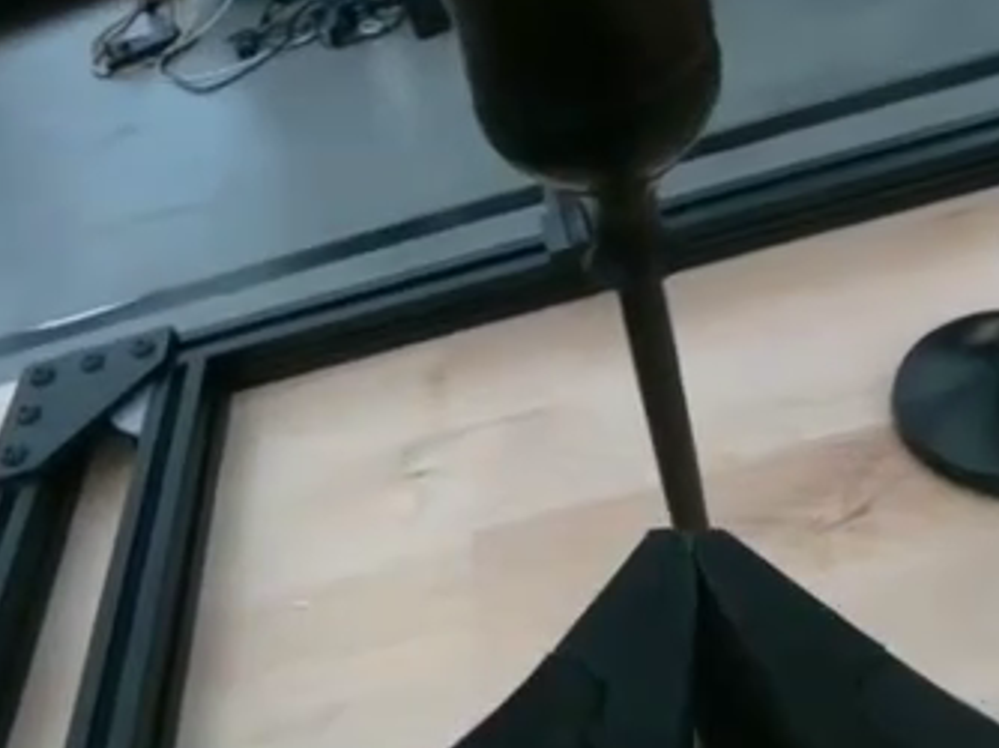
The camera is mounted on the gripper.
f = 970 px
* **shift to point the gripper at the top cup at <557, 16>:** Left by 1 centimetre, then up by 6 centimetres.
